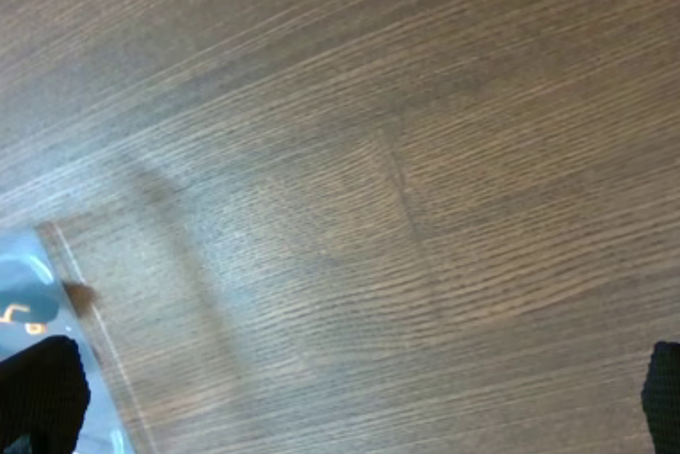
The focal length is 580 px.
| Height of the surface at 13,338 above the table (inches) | 1.0 |
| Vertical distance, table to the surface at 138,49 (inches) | 0.0 |
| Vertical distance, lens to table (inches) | 10.4 |
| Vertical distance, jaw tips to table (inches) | 6.9 |
